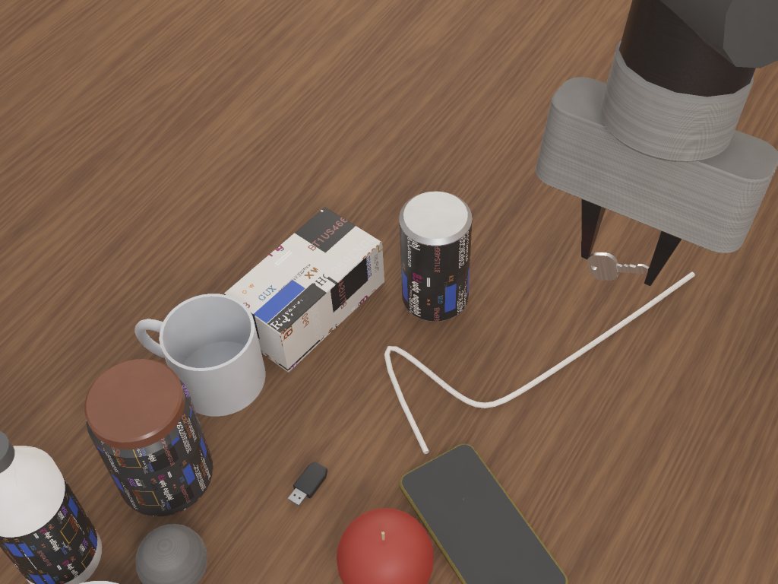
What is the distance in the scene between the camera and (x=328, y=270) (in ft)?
3.103

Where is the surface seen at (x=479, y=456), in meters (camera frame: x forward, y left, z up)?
(0.880, -0.079, -0.144)

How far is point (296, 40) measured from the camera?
1.260m

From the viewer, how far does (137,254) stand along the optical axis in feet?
3.442

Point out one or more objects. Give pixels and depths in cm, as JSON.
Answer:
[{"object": "ball", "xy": [172, 556], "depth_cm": 78.3}, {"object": "jar", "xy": [149, 436], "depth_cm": 76.6}]

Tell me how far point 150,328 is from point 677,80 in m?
0.566

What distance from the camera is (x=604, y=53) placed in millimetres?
1224

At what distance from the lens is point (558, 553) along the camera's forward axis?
2.725 feet

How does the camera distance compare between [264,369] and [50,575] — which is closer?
[50,575]

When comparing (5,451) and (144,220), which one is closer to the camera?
(5,451)

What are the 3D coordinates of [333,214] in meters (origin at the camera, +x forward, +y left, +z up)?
(0.989, 0.054, 0.076)

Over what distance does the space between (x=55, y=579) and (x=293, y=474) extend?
0.694 ft

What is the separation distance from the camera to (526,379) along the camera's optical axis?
0.937 metres

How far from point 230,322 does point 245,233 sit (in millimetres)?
150

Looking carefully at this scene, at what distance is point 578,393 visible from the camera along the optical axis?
0.926m

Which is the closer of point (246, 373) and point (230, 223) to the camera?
point (246, 373)

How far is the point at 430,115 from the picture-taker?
116.5 cm

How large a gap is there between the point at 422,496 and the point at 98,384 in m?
0.286
